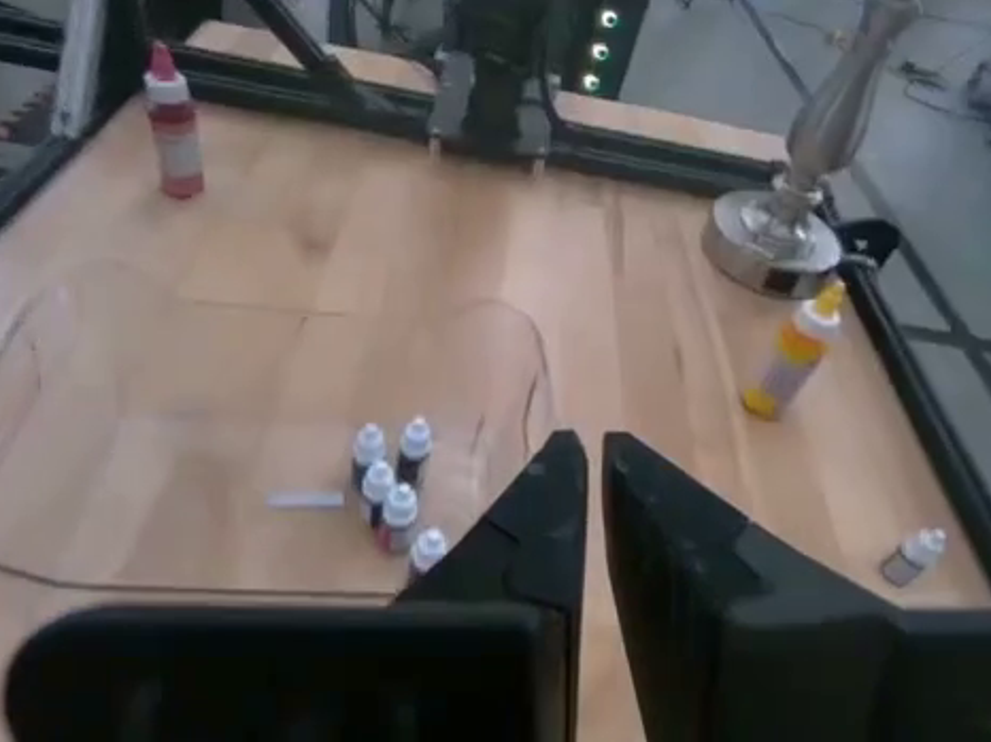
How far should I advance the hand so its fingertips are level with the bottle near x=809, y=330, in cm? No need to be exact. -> Looks like 34 cm.
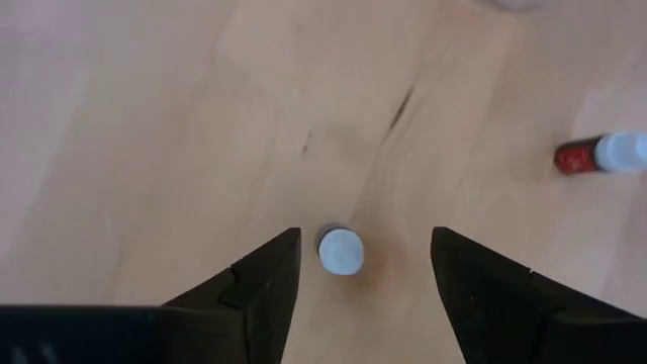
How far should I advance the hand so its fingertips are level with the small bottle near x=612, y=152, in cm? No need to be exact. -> Looks like 5 cm.
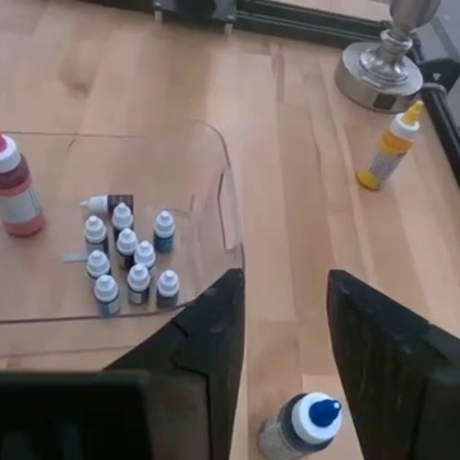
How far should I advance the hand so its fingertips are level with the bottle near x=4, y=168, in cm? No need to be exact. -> Looks like 21 cm.
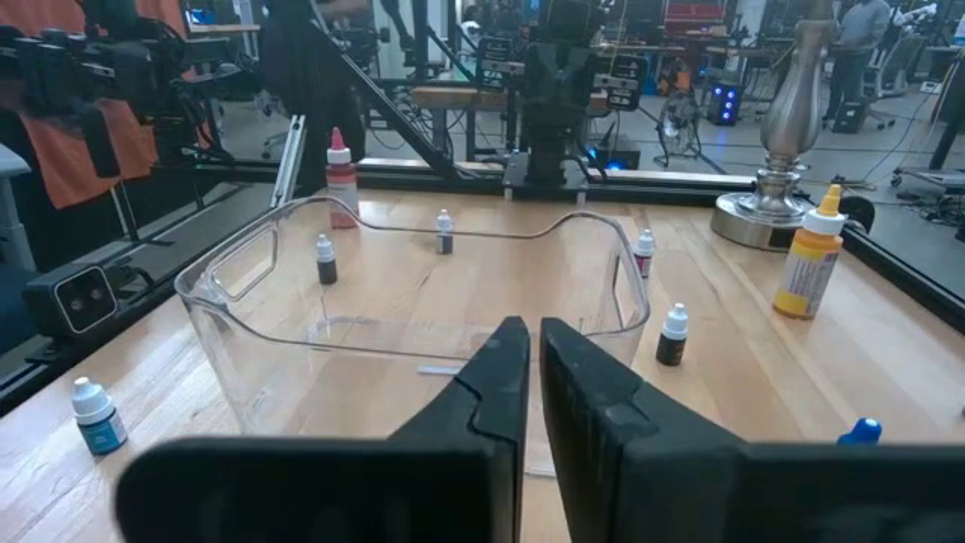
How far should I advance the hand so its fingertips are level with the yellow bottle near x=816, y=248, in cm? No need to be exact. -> Looks like 29 cm.
